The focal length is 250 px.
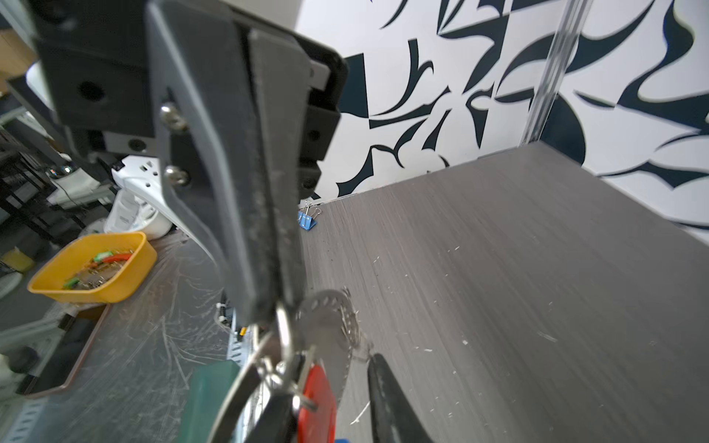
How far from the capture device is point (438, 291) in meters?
0.445

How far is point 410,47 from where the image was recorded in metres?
0.546

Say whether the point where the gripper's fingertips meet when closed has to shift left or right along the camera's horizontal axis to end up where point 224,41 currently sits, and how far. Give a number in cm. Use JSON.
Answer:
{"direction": "left", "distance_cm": 3.0}

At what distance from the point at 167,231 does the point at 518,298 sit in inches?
33.09

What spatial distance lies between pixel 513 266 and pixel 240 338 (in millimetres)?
510

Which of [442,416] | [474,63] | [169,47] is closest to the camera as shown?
[169,47]

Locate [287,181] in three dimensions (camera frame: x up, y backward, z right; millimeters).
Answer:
(10, -64, -13)

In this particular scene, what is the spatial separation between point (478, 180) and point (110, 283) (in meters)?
0.865

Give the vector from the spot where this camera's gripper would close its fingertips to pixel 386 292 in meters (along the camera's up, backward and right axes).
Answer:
(-0.070, -0.368, 0.092)

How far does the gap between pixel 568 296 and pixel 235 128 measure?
539 mm

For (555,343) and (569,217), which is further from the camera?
(569,217)

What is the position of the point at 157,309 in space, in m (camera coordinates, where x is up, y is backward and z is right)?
(-0.169, -0.529, -0.384)

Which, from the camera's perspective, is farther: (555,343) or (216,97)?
(555,343)

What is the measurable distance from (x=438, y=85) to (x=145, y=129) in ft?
2.202

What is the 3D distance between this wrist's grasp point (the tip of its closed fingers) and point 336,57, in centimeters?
12.3

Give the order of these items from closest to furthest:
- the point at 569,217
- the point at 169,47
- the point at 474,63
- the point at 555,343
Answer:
the point at 169,47
the point at 555,343
the point at 569,217
the point at 474,63

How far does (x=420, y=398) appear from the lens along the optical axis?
1.136 ft

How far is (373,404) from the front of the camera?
3.17 inches

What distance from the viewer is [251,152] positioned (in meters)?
0.061

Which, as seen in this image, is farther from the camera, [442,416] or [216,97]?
[442,416]

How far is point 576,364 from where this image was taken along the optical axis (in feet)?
1.115

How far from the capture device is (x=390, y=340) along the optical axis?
0.405 metres

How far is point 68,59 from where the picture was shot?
71 millimetres

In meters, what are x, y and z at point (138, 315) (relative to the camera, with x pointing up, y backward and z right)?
(-0.182, -0.525, -0.422)

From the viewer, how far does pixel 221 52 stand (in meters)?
0.066

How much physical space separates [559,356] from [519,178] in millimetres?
397

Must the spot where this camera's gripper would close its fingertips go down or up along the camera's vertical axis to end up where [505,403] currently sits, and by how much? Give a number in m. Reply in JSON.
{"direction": "down", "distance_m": 0.170}
